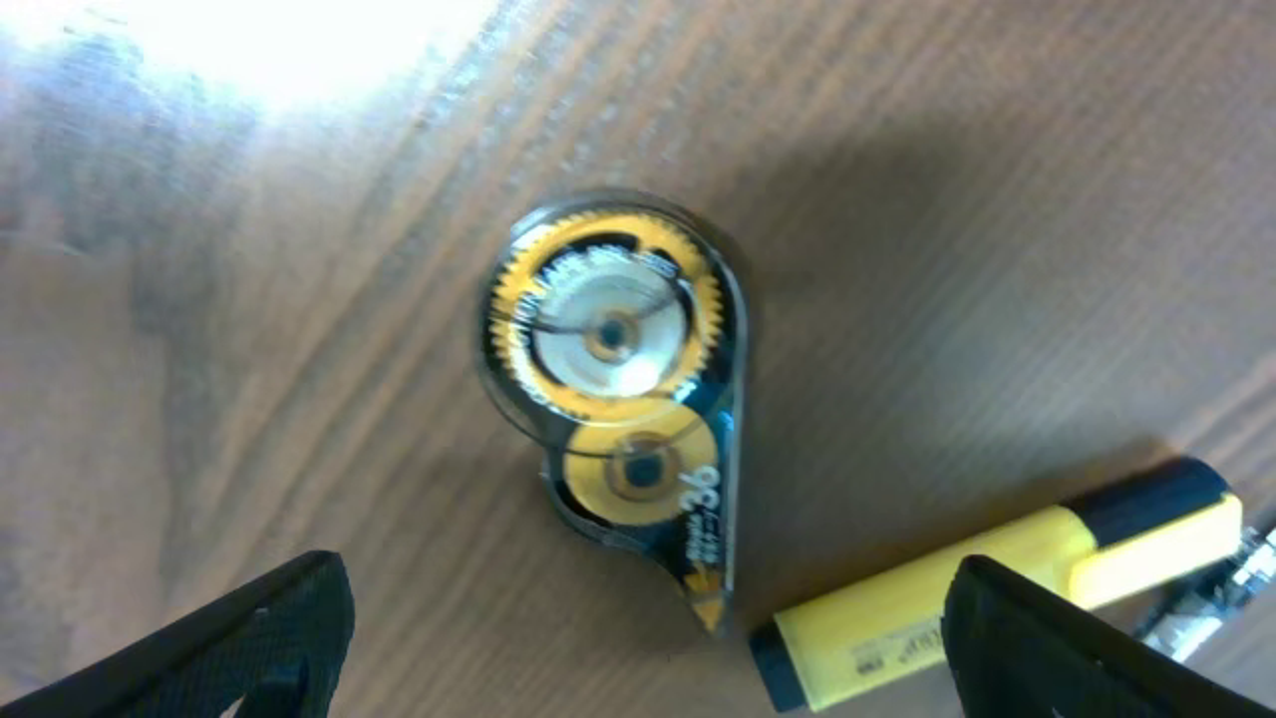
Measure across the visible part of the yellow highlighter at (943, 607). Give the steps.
True size ≈ 12.0 cm
Edges: (762, 677), (1233, 496)
Apparent size = sqrt((1233 - 762)^2 + (677 - 496)^2) = 505 px
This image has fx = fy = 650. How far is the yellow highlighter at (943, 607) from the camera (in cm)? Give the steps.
Distance = focal length * true size / apparent size = 650 * 12.0 / 505 = 15.4 cm
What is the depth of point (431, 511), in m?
0.137
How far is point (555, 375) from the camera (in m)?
0.117
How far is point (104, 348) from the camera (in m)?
0.115
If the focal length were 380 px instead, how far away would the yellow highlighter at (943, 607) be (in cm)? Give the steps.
Distance = focal length * true size / apparent size = 380 * 12.0 / 505 = 9.0 cm
